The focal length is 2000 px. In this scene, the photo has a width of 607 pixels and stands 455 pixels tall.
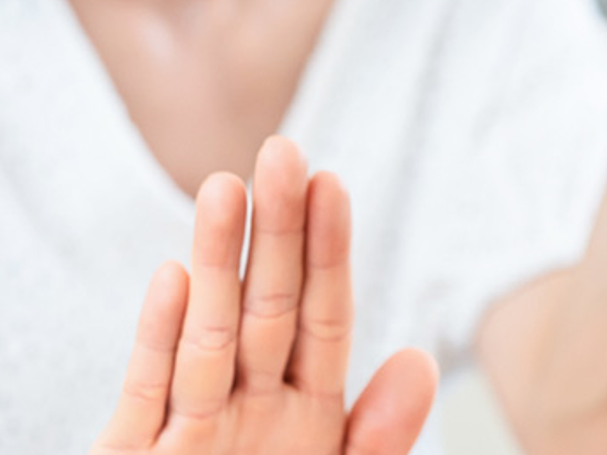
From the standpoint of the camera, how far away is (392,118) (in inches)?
53.0

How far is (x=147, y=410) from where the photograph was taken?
630 mm

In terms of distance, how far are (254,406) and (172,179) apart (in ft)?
2.05

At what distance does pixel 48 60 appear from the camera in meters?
1.26

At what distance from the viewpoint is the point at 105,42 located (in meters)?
1.30

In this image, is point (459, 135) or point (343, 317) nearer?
point (343, 317)

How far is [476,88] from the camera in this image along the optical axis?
135cm

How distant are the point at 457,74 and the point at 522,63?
0.18 feet

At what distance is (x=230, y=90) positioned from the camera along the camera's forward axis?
51.9 inches

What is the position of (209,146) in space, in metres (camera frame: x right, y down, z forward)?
(-0.06, -0.05, 1.29)

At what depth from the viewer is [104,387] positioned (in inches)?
49.5

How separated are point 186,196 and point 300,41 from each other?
153mm

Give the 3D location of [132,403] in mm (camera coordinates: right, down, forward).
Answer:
(-53, 55, 628)

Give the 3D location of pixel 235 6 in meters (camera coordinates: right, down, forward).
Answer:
(-0.04, -0.15, 1.34)

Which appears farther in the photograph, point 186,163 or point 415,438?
point 186,163

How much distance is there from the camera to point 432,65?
1.37 m

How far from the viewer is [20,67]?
126cm

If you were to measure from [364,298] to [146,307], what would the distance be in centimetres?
76

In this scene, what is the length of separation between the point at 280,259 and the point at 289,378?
67 millimetres

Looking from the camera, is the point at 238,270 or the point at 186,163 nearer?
the point at 238,270

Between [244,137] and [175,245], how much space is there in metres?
0.10
